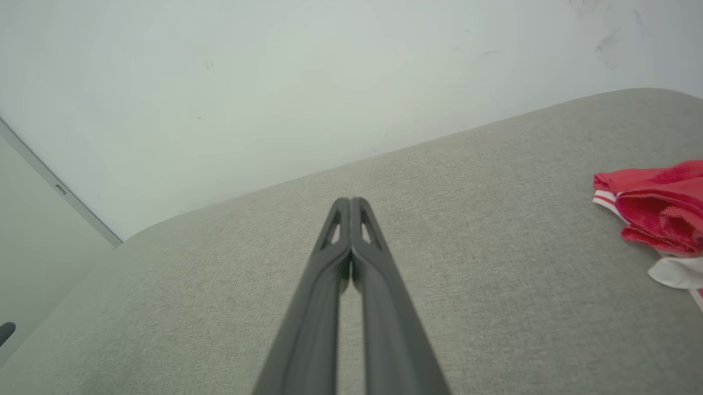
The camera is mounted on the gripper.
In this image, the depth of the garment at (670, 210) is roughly 17.6 cm.
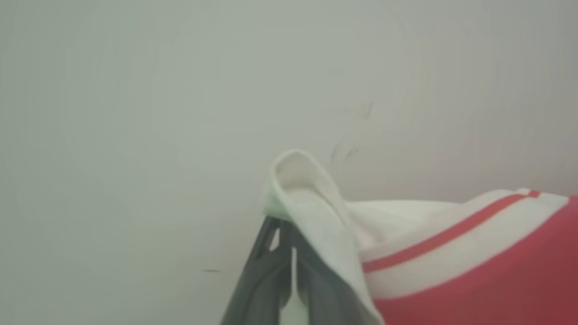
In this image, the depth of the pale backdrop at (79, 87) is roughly 23.2 cm.
